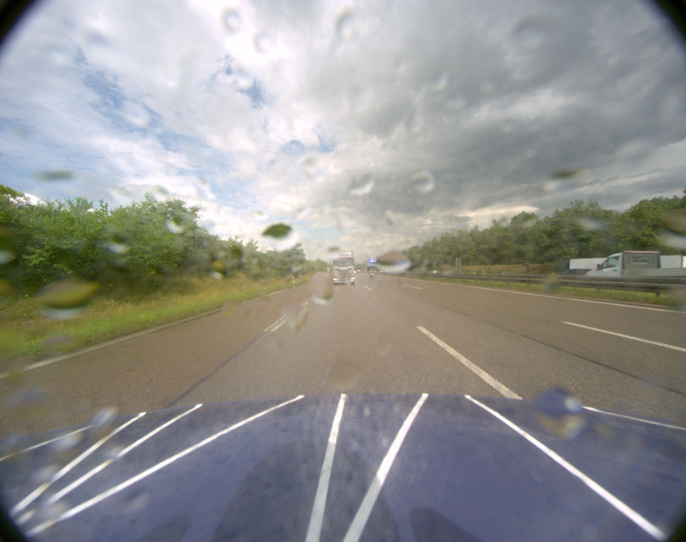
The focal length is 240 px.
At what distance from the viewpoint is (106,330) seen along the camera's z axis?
22.9 feet

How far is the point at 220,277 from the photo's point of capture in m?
26.6

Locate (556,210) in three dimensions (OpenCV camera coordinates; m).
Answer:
(65.68, -19.40, 74.47)

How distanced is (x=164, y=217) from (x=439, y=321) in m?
21.9

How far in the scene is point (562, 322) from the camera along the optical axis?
22.7 feet

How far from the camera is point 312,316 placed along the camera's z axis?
29.4ft

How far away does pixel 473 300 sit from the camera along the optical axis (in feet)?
38.6

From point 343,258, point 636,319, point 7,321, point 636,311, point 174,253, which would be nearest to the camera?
point 636,319

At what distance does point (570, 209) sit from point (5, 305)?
4152 inches

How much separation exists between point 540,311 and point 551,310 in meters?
0.50

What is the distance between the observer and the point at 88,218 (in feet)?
35.9

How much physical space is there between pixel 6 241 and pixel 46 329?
22.8ft

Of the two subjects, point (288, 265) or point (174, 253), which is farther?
point (288, 265)

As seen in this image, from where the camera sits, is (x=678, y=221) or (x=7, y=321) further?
(x=678, y=221)

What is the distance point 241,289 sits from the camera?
84.3 ft

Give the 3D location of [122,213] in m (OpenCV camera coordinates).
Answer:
(-12.79, -3.44, 13.86)

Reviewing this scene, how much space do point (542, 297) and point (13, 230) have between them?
24887 millimetres

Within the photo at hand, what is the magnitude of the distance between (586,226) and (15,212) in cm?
7374

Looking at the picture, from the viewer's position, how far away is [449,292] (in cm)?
1591

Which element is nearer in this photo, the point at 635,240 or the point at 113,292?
the point at 113,292

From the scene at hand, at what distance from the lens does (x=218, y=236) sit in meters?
31.2

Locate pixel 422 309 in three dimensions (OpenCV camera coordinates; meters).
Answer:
(3.17, 1.45, 9.81)

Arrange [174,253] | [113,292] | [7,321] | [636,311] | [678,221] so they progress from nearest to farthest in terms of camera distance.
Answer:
[636,311], [7,321], [113,292], [174,253], [678,221]
